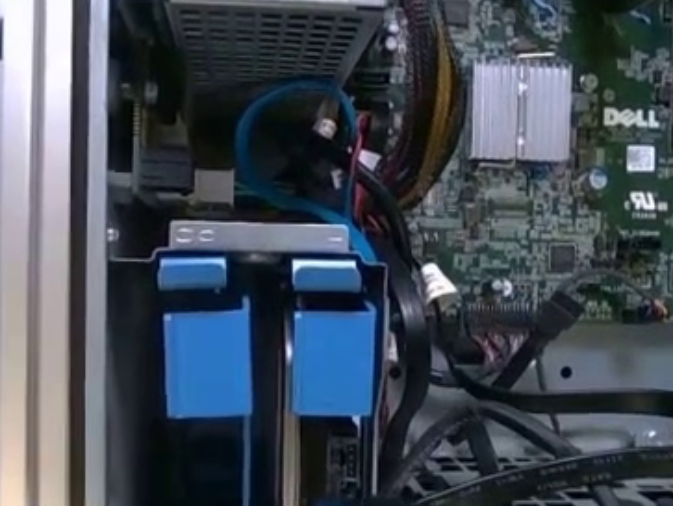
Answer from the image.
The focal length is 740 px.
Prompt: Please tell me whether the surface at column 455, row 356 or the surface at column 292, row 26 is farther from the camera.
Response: The surface at column 455, row 356 is deeper.

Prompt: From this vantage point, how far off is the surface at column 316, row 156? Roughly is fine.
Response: Around 25 centimetres.

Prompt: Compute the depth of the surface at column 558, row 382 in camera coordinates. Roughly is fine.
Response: Estimated at 35 centimetres.

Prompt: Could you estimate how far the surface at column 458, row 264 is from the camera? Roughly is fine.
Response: Close to 33 centimetres.

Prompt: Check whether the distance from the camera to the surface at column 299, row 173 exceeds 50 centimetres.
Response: no

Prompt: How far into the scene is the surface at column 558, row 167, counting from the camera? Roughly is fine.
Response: Around 33 centimetres.

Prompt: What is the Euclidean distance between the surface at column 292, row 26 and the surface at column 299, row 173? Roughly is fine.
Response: Roughly 7 centimetres in a straight line.

